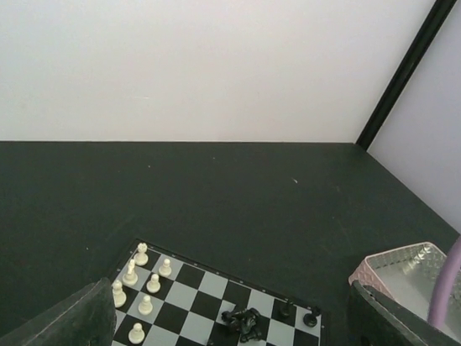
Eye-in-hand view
1. Relative to the gripper, how far over to the left or right is the board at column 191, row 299 (inches)? Format: JSON Count left as positive.
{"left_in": 2}
2. Please estimate how far the board lies ahead of the gripper tips along its pointing axis. Answer in inches. Format: JSON
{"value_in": 9}
